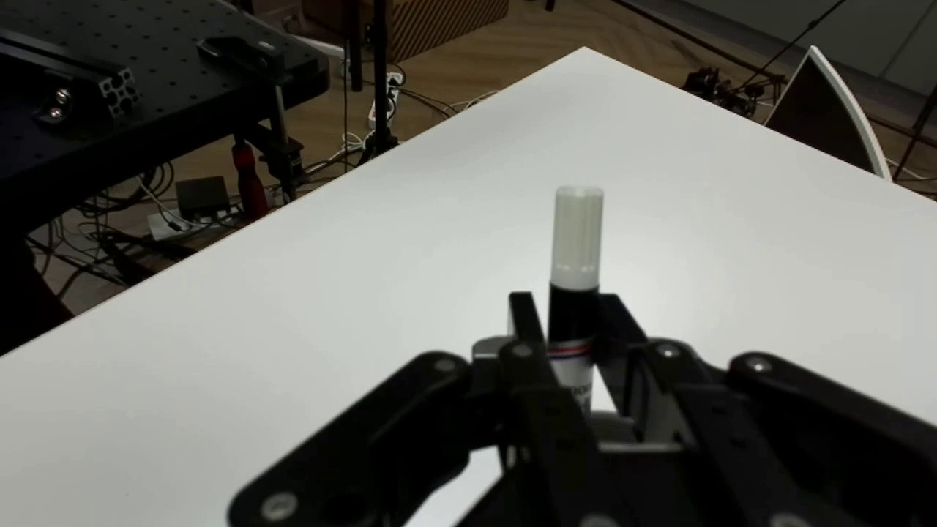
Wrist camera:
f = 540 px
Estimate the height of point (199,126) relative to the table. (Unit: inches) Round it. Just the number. 1
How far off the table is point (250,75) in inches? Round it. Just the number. 2
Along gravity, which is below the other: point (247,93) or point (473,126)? point (473,126)
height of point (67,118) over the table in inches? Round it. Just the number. 2
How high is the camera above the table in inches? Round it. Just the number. 12
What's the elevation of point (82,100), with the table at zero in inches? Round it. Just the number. 2
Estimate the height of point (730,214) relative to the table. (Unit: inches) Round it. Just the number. 0
